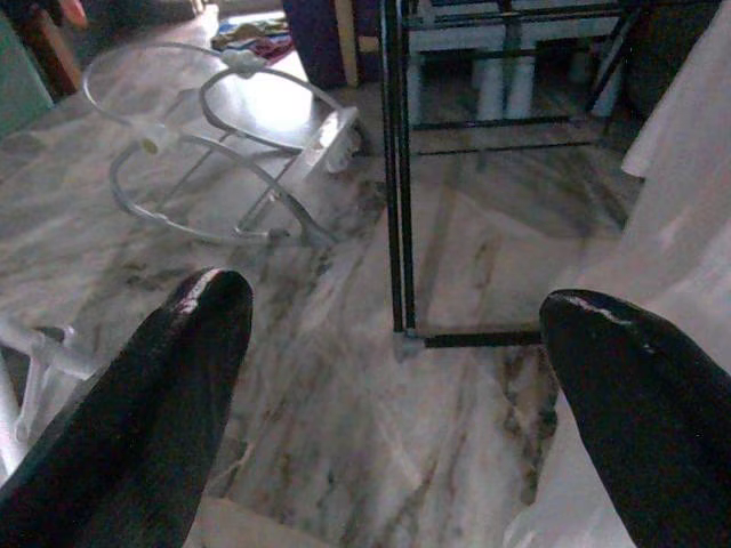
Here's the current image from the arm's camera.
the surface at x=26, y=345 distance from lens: 0.397 meters
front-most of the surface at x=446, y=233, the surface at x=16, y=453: the surface at x=16, y=453
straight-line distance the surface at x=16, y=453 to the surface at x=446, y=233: 0.852 meters
